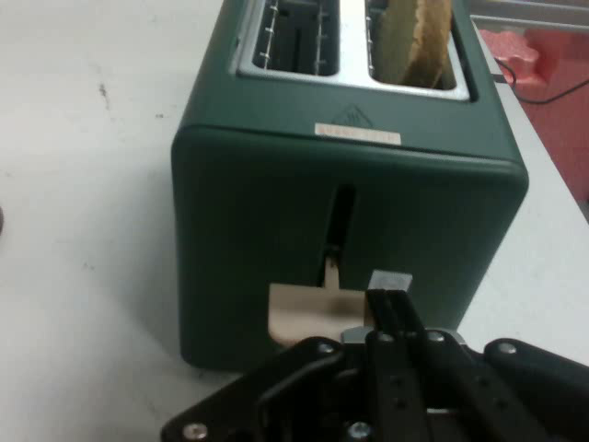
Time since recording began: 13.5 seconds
How far from the camera would you say the spot at (314,352) is? In cm, please. Leave out the unit.
=> 13.4
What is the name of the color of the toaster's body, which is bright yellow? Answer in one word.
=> Green
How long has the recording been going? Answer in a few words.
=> 13.5 seconds
Using depth, how far is the beige lever at (313,314) from the spot at (259,387)? In cm, please. Leave out the unit.
=> 8.4
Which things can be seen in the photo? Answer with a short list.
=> Toaster, bread, table, black gripper
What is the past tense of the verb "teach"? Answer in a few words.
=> Taught
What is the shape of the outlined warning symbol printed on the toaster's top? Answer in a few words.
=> A diamond
